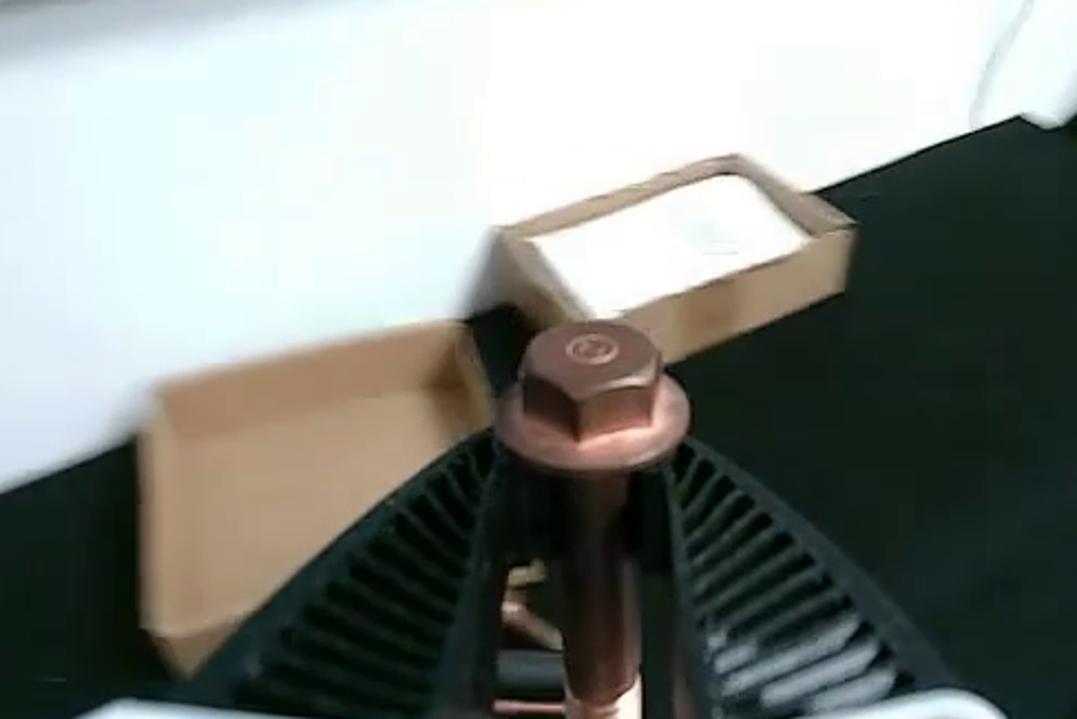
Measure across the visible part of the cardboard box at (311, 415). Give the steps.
Real size ≈ 16.4 cm
Endpoints: (142, 557), (418, 326)
Size in pixels = √((418 - 142)² + (557 - 326)²) = 360 px
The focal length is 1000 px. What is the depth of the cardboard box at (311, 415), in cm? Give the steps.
Distance = focal length × real size / size in pixels = 1000 × 16.4 / 360 = 45.6 cm
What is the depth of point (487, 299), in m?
0.61
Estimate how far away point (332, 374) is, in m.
0.51
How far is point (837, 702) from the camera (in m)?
0.08
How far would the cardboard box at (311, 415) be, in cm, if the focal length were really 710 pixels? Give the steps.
Distance = focal length × real size / size in pixels = 710 × 16.4 / 360 = 32.3 cm
